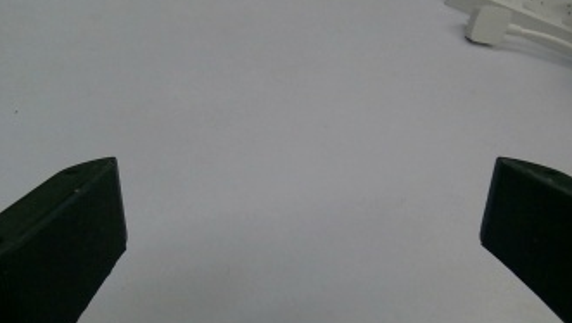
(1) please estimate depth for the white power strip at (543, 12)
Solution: 43.3 centimetres.
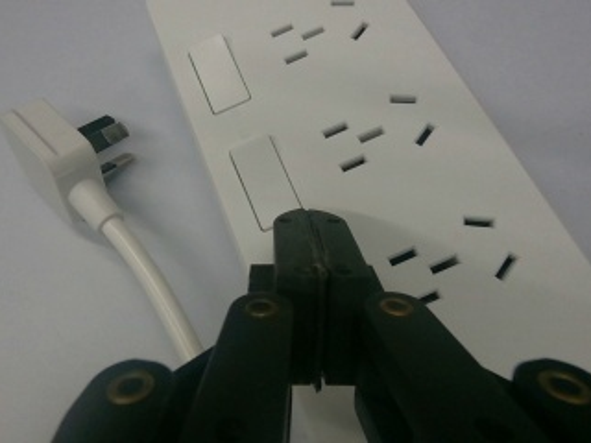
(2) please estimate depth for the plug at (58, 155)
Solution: 12.1 centimetres.
